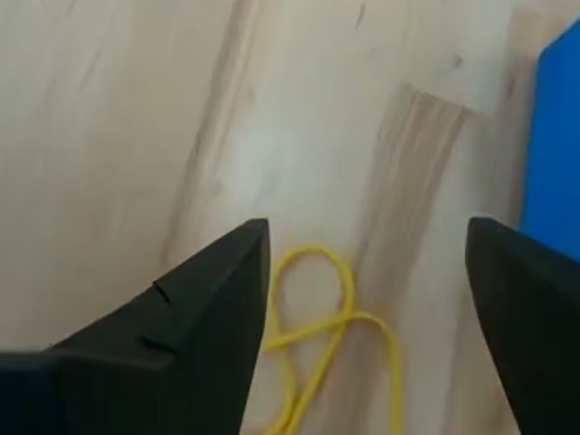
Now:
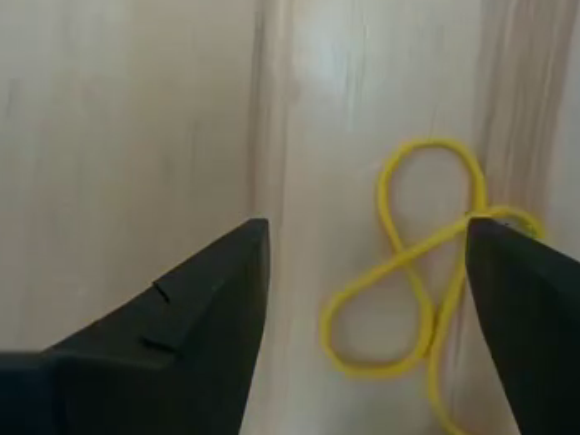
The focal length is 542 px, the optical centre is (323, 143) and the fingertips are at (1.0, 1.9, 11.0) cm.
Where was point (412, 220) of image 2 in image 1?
[292, 311]
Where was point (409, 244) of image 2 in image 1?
[287, 330]
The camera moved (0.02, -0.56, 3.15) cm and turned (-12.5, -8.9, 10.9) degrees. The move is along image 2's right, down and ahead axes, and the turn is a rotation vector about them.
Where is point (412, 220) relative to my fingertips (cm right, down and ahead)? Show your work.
Same point in image 1: (292, 311)
Lens distortion: small
Corrected for the turn = (292, 311) rotated by (12.5, 8.9, -10.9) degrees = (396, 184)
Disparity in y = 184 - 220 = -36 px
Pixels from centre = 184 - 143 = 41 px
Depth = (focal length * move down - pixels from centre * move ahead) / disparity = (542 * (-0.56) - 41 * 3.15) / (-36) = (-303.52 - 129.15) / (-36) = -432.67 / (-36) = 12.0 cm
Right of the camera = (x - centre x) * depth / focal length = (412 - 323) * 12.0 / 542 = 2.0 cm
Down from the camera = (y - centre y) * depth / focal length = (220 - 143) * 12.0 / 542 = 1.7 cm
From the fingertips = (right, down, depth) - fingertips = (2.0, 1.7, 12.0) - (1.0, 1.9, 11.0) = (1.0, -0.2, 1.0) cm
If I closed now, would that point be between the fingertips? maybe
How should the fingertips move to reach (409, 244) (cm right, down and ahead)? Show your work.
Same point in image 1: (287, 330)
Lens distortion: small
Corrected for the turn = (287, 330) rotated by (12.5, 8.9, -10.9) degrees = (394, 202)
Disparity in y = 202 - 244 = -42 px
Pixels from centre = 202 - 143 = 59 px
Depth = (focal length * move down - pixels from centre * move ahead) / disparity = (542 * (-0.56) - 59 * 3.15) / (-42) = (-303.52 - 185.85) / (-42) = -489.37 / (-42) = 11.7 cm
Right of the camera = (x - centre x) * depth / focal length = (409 - 323) * 11.7 / 542 = 1.9 cm
Down from the camera = (y - centre y) * depth / focal length = (244 - 143) * 11.7 / 542 = 2.2 cm
From the fingertips = (right, down, depth) - fingertips = (1.9, 2.2, 11.7) - (1.0, 1.9, 11.0) = (0.9, 0.3, 0.7) cm
If I closed now, would that point be between the fingertips? maybe
